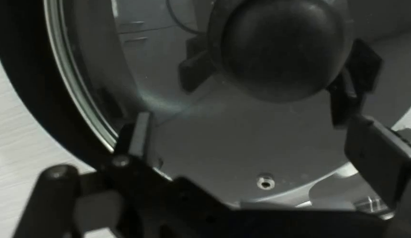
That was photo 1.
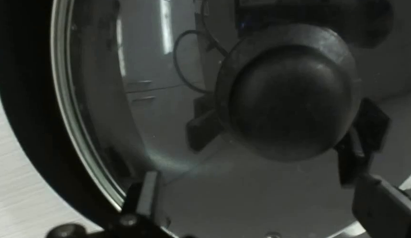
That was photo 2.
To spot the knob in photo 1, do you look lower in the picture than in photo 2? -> no
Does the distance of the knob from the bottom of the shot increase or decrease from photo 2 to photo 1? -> increase
